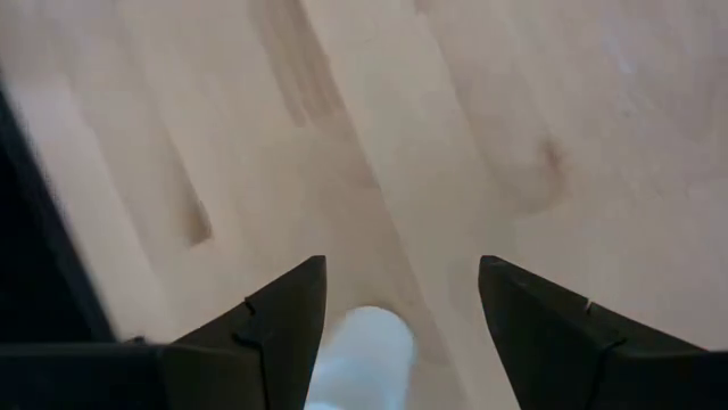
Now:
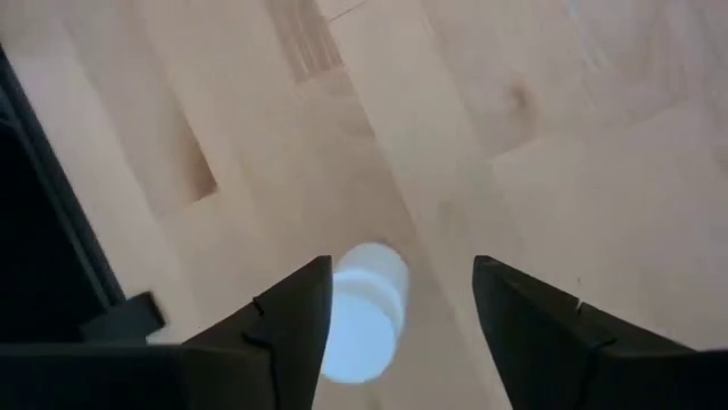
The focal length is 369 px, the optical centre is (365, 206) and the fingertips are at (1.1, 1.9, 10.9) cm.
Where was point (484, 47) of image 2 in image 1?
[510, 96]
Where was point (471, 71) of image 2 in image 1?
[493, 123]
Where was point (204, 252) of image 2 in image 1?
[199, 299]
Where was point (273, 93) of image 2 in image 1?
[271, 138]
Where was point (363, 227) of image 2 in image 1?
[362, 286]
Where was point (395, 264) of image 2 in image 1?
[398, 332]
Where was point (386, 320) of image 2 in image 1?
out of view
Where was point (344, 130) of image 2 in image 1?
[345, 180]
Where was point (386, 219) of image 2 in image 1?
[388, 279]
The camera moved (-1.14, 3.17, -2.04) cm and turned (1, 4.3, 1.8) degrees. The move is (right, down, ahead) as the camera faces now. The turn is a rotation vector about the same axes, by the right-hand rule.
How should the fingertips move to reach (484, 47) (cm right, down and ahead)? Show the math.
Same point in image 1: (510, 96)
Lens distortion: small
Without the rotation = (510, 96) rotated by (-1, -4.3, -1.8) degrees = (475, 102)
Disparity in y = 102 − 47 = 55 px
Pixels from centre = 102 − 206 = -104 px
Depth = (focal length × move down − pixels from centre × move ahead) / disparity = (369 × 3.17 − (-104) × (-2.04)) / 55 = (1169.73 − 212.16) / 55 = 957.57 / 55 = 17.4 cm
Right of the camera = (x − centre x) × depth / focal length = (484 − 365) × 17.4 / 369 = 5.6 cm
Down from the camera = (y − centre y) × depth / focal length = (47 − 206) × 17.4 / 369 = -7.5 cm
Offset = (right, down, depth) − fingertips = (5.6, -7.5, 17.4) − (1.1, 1.9, 10.9) = (4.5, -9.4, 6.5) cm
Is that point where the fingertips would close? no
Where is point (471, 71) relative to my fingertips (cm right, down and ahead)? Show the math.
Same point in image 1: (493, 123)
Lens distortion: small
Without the rotation = (493, 123) rotated by (-1, -4.3, -1.8) degrees = (460, 128)
Disparity in y = 128 − 71 = 57 px
Pixels from centre = 128 − 206 = -78 px
Depth = (focal length × move down − pixels from centre × move ahead) / disparity = (369 × 3.17 − (-78) × (-2.04)) / 57 = (1169.73 − 159.12) / 57 = 1010.61 / 57 = 17.7 cm
Right of the camera = (x − centre x) × depth / focal length = (471 − 365) × 17.7 / 369 = 5.1 cm
Down from the camera = (y − centre y) × depth / focal length = (71 − 206) × 17.7 / 369 = -6.5 cm
Offset = (right, down, depth) − fingertips = (5.1, -6.5, 17.7) − (1.1, 1.9, 10.9) = (4.0, -8.4, 6.8) cm
Is that point where the fingertips would close? no
